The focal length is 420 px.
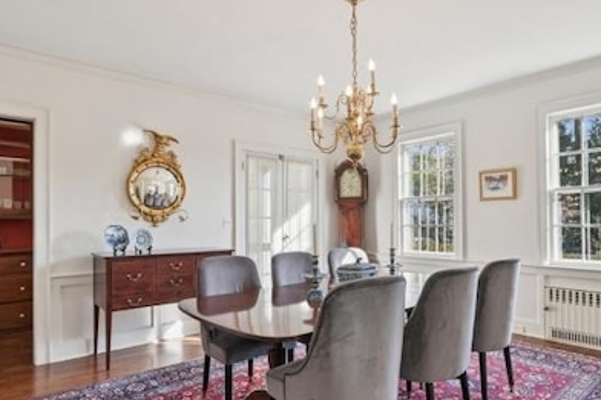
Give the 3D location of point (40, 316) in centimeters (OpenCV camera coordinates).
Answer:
(-216, 98, 365)

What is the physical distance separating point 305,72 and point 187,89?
1312 mm

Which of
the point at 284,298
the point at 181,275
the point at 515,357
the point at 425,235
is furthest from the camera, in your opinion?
the point at 425,235

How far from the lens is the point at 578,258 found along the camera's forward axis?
12.3 feet

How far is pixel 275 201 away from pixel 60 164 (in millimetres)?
2240

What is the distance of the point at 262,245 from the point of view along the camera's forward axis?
5070mm

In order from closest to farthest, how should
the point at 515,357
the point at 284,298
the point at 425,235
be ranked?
the point at 284,298 → the point at 515,357 → the point at 425,235

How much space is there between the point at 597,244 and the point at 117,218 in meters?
4.43

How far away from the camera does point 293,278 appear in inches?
128

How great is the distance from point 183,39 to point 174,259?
6.10ft

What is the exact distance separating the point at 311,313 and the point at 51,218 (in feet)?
8.85

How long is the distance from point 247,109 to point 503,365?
372 centimetres

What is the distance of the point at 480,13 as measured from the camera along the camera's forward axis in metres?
2.84

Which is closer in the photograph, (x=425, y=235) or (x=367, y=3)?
(x=367, y=3)

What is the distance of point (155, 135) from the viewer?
4.30 m

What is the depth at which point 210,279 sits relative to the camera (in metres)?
2.82

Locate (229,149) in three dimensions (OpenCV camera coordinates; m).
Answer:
(-0.78, -0.55, 4.83)

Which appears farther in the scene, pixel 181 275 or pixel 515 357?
pixel 181 275

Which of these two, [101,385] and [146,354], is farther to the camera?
[146,354]

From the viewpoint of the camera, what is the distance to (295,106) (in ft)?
17.0

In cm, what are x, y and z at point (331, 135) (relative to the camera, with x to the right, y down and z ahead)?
(45, -87, 584)

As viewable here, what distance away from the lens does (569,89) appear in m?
3.78

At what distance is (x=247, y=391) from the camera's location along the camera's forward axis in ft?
9.27
